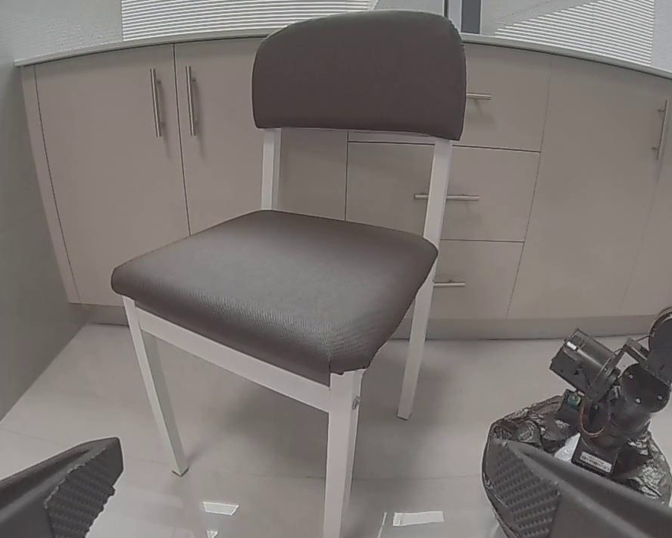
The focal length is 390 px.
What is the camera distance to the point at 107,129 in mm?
782

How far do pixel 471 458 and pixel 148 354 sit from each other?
0.66 m

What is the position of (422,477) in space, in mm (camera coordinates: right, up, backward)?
(174, -407, -716)

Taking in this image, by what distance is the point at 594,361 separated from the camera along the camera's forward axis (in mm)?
379

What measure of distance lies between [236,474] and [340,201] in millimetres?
617

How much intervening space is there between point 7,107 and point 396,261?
91.7 centimetres

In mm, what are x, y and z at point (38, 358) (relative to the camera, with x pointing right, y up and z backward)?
(-780, -247, -854)

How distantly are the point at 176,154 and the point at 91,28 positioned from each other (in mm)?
635

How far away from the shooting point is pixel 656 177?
858mm

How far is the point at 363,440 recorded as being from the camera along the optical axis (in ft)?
2.62

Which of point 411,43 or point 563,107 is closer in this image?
point 411,43

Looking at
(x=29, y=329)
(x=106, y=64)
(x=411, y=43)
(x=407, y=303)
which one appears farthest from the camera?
(x=29, y=329)

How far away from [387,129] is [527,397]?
0.74m

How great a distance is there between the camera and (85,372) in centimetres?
90.2

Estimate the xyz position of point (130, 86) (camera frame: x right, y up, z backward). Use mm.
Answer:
(-448, 405, -743)

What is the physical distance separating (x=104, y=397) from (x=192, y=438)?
0.27 metres

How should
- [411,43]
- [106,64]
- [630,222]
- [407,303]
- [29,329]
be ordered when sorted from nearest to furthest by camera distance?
1. [407,303]
2. [411,43]
3. [106,64]
4. [29,329]
5. [630,222]

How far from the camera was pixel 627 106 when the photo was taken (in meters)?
0.78

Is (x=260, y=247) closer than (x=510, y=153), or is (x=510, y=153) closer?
(x=260, y=247)

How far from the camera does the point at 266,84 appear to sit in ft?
2.22

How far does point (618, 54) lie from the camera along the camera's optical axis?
112.2 centimetres

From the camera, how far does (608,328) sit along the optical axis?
3.710ft

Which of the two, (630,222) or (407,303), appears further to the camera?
(630,222)
